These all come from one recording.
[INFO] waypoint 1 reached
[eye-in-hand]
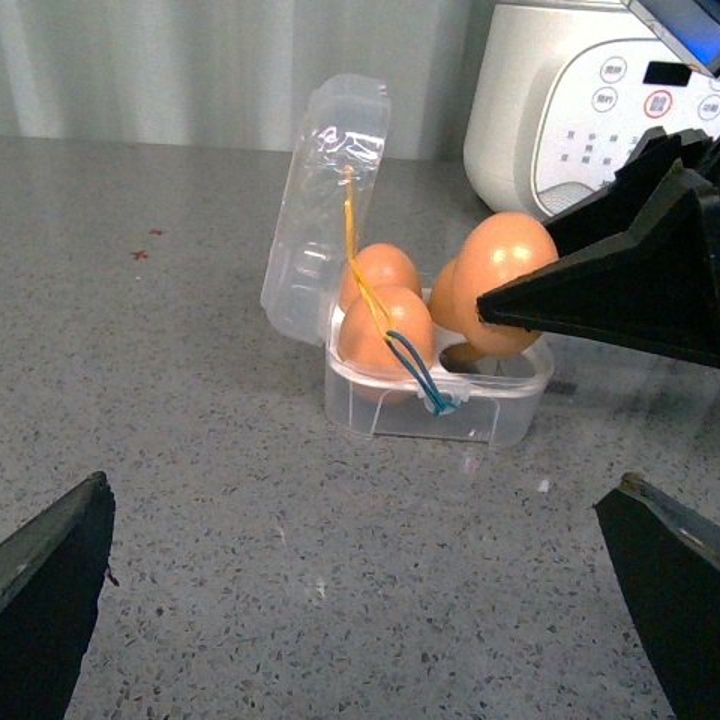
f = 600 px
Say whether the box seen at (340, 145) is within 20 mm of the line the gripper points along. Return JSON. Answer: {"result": false}
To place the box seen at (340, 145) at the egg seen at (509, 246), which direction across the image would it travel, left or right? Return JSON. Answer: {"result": "right"}
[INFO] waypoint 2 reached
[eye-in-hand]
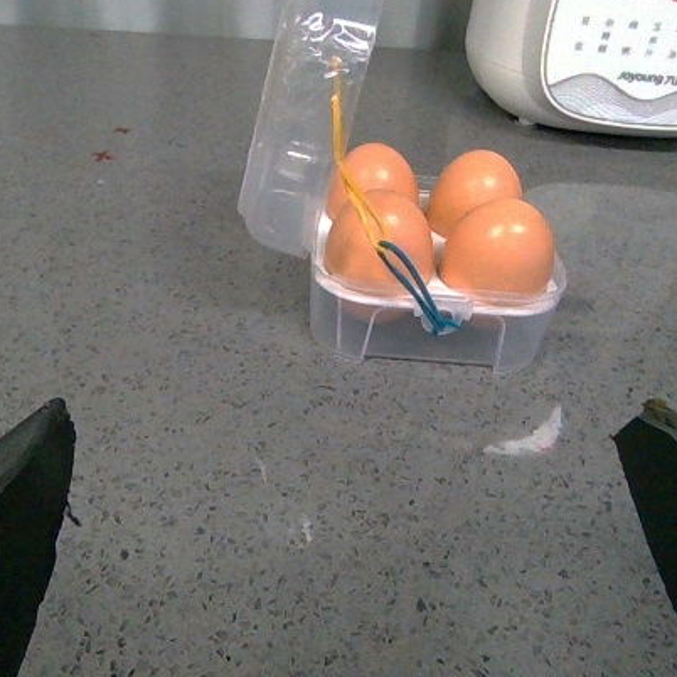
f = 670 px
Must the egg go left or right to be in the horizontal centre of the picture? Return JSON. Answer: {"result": "left"}
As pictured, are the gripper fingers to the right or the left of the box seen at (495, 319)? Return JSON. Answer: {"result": "left"}
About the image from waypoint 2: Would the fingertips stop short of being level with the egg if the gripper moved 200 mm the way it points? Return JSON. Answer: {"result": false}
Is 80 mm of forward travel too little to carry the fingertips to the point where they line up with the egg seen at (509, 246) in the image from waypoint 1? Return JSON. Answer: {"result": true}
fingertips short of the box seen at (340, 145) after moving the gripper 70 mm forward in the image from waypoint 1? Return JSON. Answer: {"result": true}
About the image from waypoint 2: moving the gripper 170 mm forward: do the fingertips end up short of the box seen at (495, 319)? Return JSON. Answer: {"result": false}
